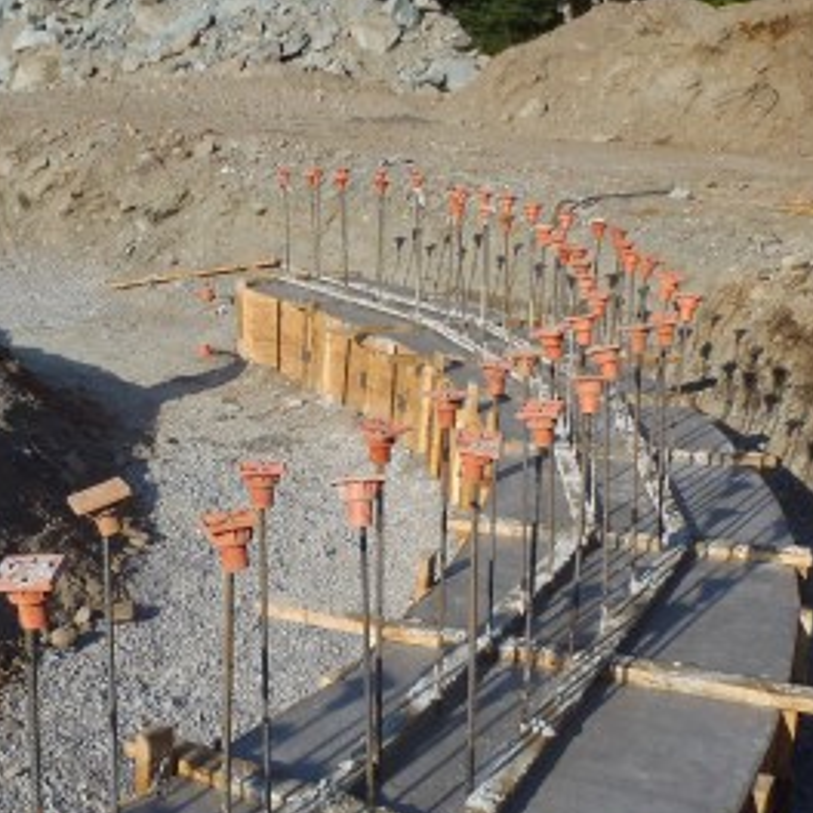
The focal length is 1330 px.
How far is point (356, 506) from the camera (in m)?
4.396
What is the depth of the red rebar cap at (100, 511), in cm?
371.7
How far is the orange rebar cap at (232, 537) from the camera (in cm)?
382.4
